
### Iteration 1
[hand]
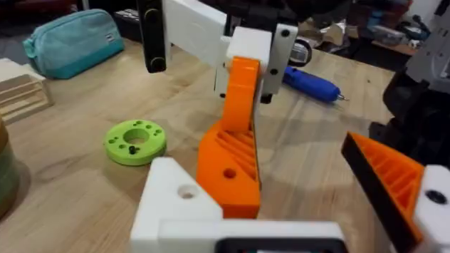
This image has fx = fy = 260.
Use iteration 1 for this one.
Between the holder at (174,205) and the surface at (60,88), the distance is 510 mm.

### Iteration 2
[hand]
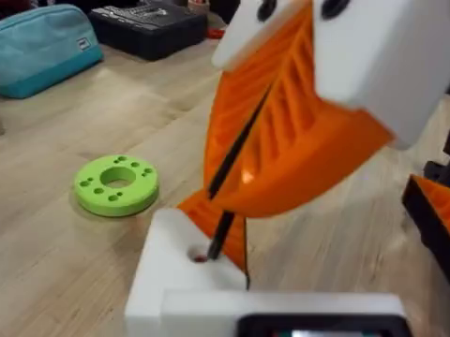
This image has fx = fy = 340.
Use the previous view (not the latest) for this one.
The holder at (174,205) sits 98 mm from the camera.

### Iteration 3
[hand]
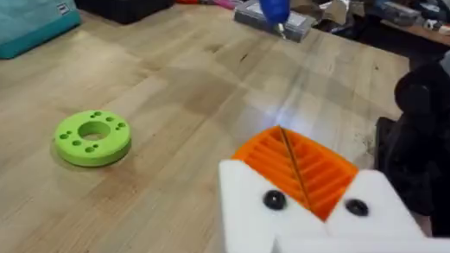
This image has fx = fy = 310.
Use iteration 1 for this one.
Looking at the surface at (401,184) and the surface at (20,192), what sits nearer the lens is the surface at (401,184).

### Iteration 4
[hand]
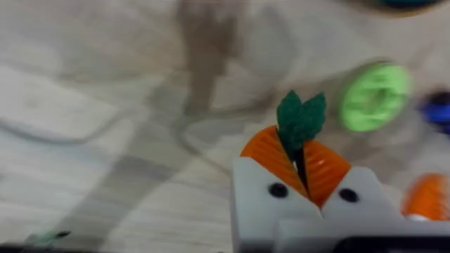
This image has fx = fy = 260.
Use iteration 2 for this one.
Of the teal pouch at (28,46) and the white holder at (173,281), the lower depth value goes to the white holder.
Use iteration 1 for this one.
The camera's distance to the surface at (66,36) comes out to 521 mm.
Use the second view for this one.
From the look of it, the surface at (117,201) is 362 mm from the camera.
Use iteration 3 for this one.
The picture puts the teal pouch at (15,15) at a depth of 500 mm.
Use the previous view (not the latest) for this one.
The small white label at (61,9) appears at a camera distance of 596 mm.
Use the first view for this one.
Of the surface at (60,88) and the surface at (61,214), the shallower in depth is the surface at (61,214).
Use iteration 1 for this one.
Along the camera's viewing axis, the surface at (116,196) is 326 mm out.
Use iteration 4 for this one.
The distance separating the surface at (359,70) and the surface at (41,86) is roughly 332 mm.
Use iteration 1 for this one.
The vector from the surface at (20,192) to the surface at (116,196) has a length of 113 mm.
